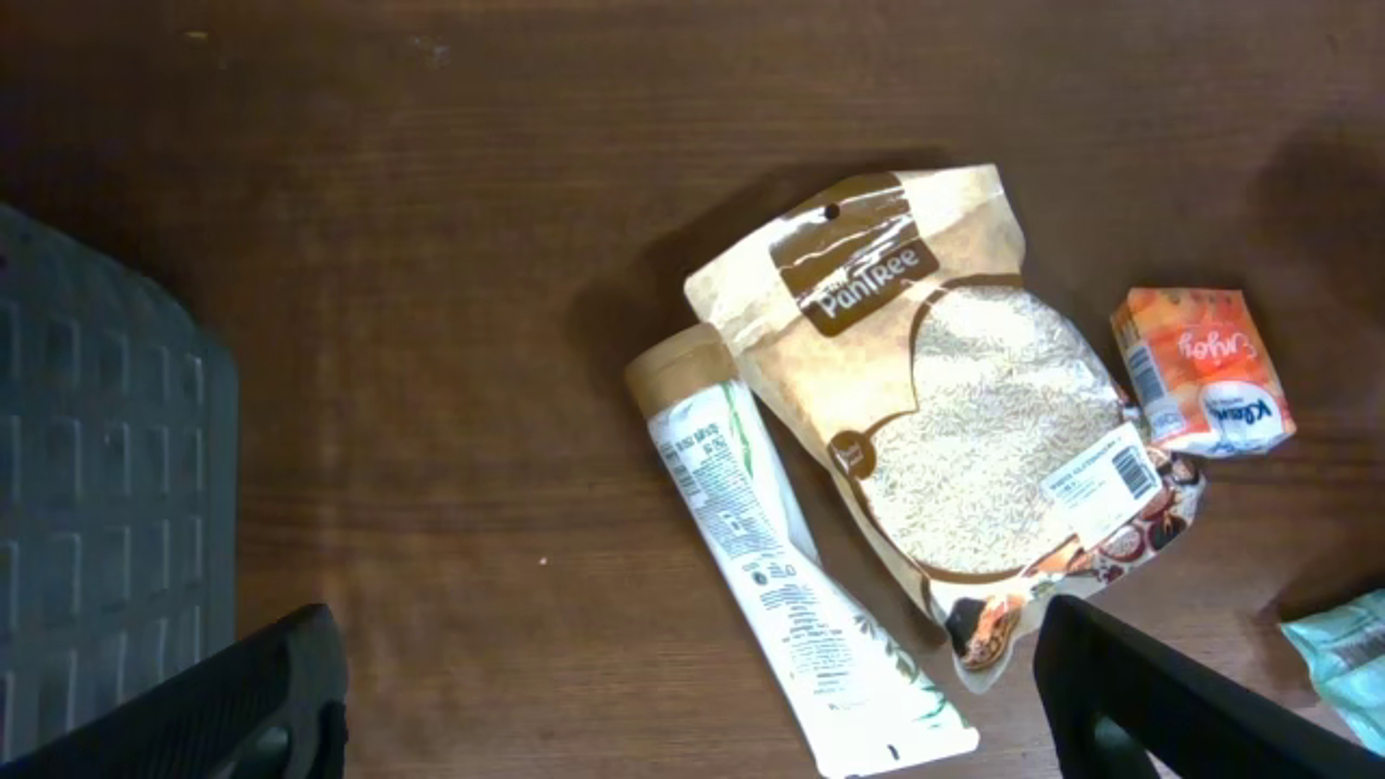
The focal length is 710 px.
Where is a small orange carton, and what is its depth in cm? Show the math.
Pixel: (1199, 366)
Edges: (1174, 289), (1230, 455)
Apparent size = √((1230 − 1174)² + (455 − 289)²) = 175 px
Real size ≈ 8.0 cm
Distance from the camera = focal length × real size ÷ apparent size = 710 × 8.0 ÷ 175 = 32.5 cm
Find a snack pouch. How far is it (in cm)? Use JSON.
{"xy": [814, 295], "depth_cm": 33.8}
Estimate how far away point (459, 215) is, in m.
0.358
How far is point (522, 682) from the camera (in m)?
0.332
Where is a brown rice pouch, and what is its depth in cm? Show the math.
Pixel: (935, 381)
Edges: (814, 197), (1098, 587)
Apparent size = √((1098 − 814)² + (587 − 197)²) = 482 px
Real size ≈ 22.4 cm
Distance from the camera = focal length × real size ÷ apparent size = 710 × 22.4 ÷ 482 = 33.0 cm
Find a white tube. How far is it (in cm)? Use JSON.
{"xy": [881, 723], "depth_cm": 30.1}
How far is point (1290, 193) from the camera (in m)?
0.359
